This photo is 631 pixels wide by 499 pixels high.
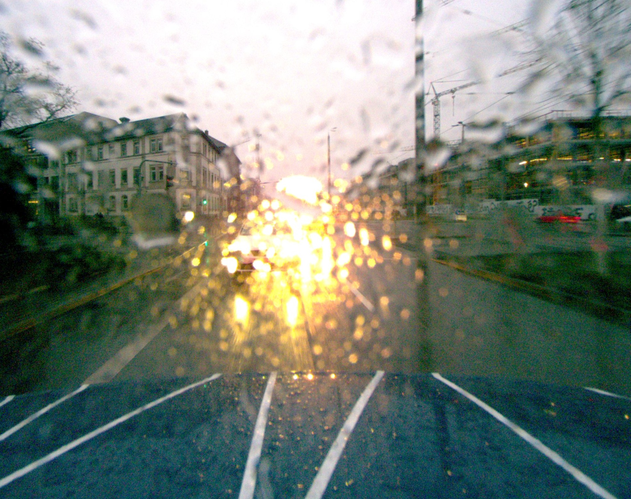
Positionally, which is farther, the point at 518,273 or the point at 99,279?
the point at 518,273

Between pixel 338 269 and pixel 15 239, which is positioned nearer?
pixel 15 239

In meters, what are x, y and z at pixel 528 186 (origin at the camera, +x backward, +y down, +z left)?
(-61.74, -11.82, -37.93)

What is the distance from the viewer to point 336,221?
39038mm

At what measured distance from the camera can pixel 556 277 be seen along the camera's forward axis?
7.80m

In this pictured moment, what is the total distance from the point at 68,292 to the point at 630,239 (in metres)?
21.7

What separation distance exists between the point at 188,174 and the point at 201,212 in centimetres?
946

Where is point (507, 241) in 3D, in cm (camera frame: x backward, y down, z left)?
(-1279, -39, -699)

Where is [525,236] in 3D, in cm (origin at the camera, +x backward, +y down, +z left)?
(-1763, -77, -1053)

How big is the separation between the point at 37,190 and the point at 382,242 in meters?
13.0

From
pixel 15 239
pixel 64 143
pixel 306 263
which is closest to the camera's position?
pixel 15 239

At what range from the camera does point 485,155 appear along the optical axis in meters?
72.4

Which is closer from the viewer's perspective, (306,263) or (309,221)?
(306,263)

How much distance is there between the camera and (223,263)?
34.3ft

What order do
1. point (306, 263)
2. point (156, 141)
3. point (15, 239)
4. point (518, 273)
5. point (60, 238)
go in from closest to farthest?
point (15, 239) < point (518, 273) < point (306, 263) < point (60, 238) < point (156, 141)

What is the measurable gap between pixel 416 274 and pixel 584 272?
380cm

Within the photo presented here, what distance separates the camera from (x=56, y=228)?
2058 cm

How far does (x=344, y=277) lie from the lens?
810 cm

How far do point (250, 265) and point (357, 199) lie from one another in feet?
119

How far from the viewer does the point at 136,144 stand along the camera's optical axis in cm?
3949

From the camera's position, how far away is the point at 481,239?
1561cm

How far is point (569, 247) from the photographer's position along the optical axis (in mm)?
12884

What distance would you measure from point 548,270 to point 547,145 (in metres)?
60.4
